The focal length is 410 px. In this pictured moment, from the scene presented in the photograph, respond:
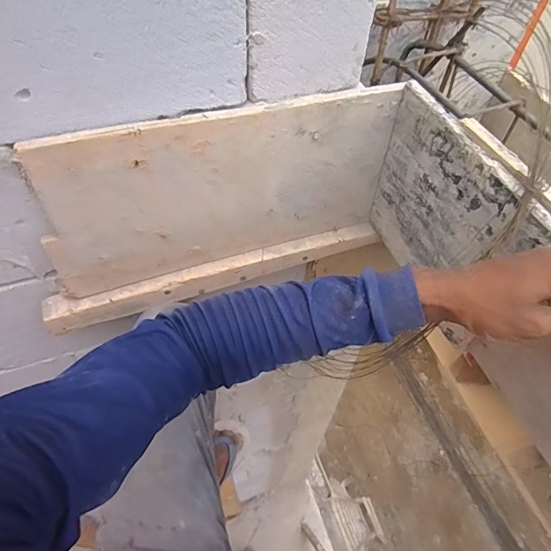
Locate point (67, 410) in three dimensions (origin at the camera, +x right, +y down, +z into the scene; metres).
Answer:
(-0.130, 0.085, 0.263)

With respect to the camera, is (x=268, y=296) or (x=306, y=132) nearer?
(x=268, y=296)

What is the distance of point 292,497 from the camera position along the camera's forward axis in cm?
235.9

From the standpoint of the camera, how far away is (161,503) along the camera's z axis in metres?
0.53

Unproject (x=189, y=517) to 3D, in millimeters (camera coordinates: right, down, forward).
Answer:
(-112, 315, 546)

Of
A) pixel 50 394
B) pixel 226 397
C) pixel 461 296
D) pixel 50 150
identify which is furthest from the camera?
pixel 226 397

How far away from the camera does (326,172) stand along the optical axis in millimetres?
564

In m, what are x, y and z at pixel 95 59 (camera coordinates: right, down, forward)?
(-0.162, -0.194, 0.369)

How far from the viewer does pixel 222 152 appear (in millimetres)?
477

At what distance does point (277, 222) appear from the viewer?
610 mm

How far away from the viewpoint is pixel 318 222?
2.122 ft

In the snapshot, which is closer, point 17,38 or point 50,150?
point 17,38

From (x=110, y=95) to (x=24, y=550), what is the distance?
0.37m

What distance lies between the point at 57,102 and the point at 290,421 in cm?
131.1

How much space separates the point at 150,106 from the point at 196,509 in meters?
0.50

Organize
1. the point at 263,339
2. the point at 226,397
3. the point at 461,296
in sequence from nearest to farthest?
the point at 461,296
the point at 263,339
the point at 226,397

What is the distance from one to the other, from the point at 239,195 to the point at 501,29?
454 millimetres

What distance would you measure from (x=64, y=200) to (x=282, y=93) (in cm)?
26.8

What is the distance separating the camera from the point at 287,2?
0.39 meters

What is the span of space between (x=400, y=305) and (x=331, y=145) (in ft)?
0.89

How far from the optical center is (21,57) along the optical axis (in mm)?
350

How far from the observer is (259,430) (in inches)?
56.15

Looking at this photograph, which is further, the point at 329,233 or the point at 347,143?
the point at 329,233
